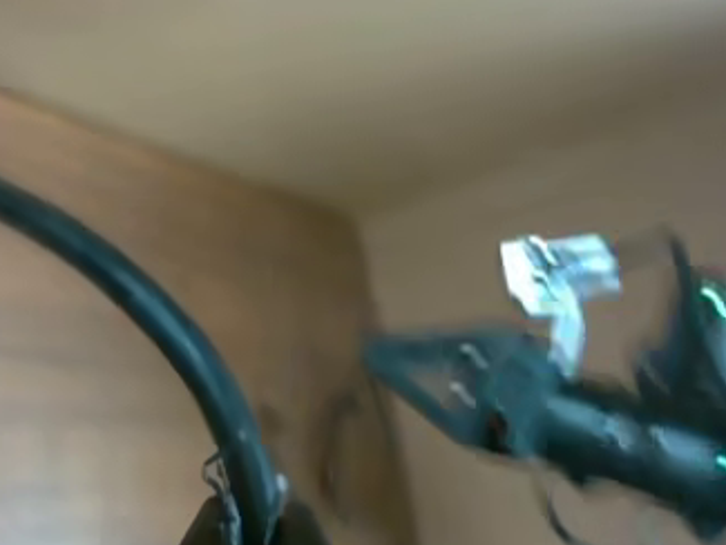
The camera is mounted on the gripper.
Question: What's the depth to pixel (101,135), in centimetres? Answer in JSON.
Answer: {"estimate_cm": 67.6}

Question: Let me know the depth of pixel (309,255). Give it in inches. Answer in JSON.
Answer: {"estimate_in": 37.3}

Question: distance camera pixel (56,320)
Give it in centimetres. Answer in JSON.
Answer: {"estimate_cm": 57.2}

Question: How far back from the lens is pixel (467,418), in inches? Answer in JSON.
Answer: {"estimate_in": 14.8}

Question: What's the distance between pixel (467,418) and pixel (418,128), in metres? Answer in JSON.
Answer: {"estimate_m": 0.541}

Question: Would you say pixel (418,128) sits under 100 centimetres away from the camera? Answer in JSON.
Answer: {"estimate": true}

